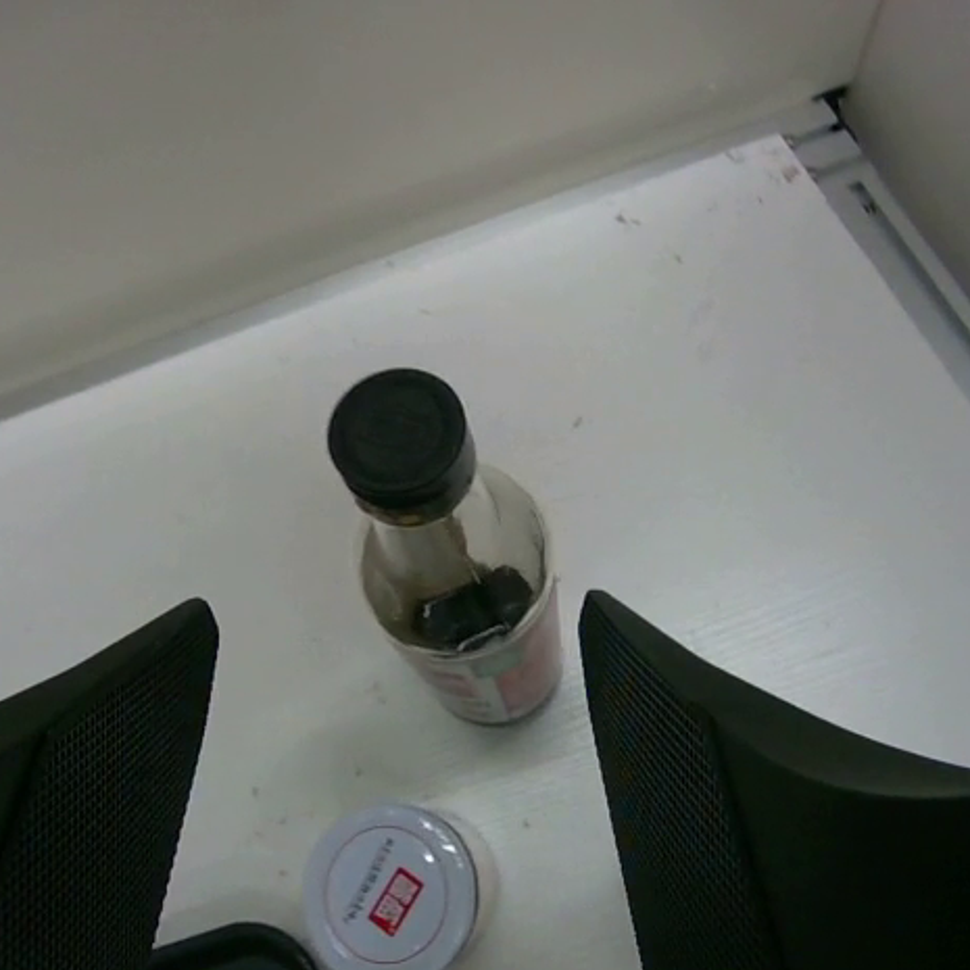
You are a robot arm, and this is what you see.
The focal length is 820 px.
**Question:** How far away from the fingertips is the small pale-lidded jar at 403,877, in m? Digits only.
**Answer:** 0.177

